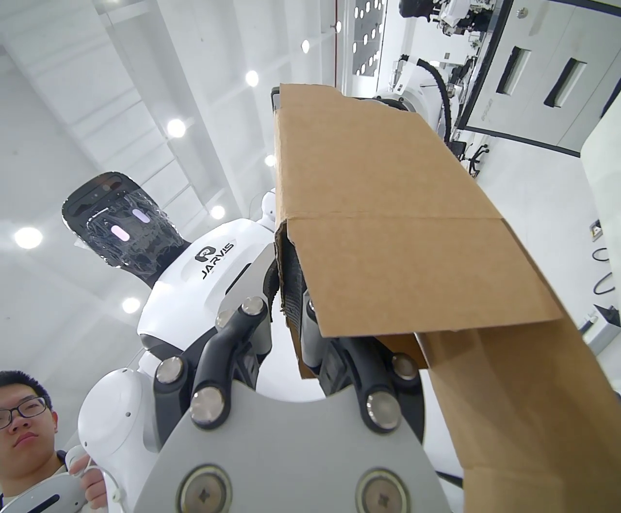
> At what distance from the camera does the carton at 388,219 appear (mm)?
86
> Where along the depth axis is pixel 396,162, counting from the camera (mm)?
105
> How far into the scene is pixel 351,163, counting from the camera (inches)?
4
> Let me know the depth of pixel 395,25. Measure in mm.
4543
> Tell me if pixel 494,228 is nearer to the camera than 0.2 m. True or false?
true
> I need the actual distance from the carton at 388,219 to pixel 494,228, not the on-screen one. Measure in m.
0.04
